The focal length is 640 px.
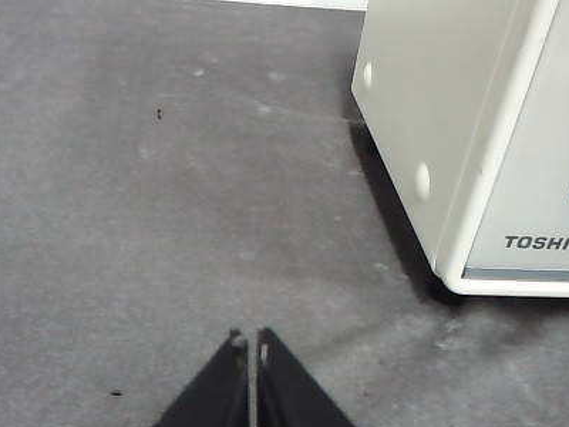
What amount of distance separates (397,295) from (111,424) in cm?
14.9

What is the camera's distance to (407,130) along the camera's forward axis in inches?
13.04

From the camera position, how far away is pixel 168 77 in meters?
0.505

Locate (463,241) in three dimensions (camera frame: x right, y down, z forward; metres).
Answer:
(0.074, 0.011, 0.273)

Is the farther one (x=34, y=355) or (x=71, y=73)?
(x=71, y=73)

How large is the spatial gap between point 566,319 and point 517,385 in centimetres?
5.8

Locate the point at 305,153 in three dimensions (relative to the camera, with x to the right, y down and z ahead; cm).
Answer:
(1.4, -4.0, 43.1)

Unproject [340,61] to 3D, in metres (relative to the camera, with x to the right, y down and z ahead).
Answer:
(0.050, -0.135, 0.575)

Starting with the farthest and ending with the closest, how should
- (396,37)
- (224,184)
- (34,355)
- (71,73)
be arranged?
(71,73), (224,184), (396,37), (34,355)

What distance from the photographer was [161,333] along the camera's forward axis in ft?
0.921

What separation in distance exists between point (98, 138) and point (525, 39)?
0.912ft

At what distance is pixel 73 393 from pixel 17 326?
0.045 m

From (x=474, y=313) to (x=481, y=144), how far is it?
101mm

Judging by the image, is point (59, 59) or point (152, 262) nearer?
point (152, 262)

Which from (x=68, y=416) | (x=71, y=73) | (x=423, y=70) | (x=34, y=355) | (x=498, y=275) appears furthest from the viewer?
(x=71, y=73)

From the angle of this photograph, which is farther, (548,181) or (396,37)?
(396,37)

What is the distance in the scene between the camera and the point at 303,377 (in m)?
0.098

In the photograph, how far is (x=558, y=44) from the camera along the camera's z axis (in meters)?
0.224

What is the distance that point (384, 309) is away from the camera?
1.023ft

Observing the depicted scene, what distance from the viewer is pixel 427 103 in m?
0.305

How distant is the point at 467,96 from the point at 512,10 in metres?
0.042

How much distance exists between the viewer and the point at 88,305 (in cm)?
29.0

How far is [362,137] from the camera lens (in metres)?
0.458
